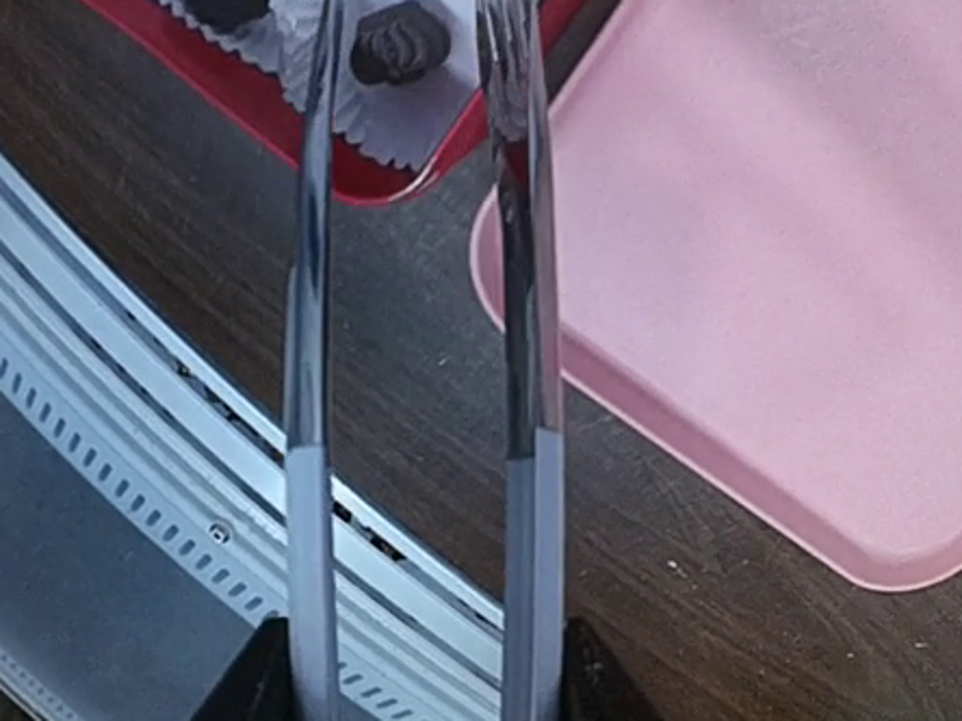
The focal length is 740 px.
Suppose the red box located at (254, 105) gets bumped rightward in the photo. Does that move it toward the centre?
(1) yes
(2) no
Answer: (1)
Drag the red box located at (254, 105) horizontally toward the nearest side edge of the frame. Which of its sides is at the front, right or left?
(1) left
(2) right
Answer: (1)
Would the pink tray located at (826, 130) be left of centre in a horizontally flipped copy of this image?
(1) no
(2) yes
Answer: (2)
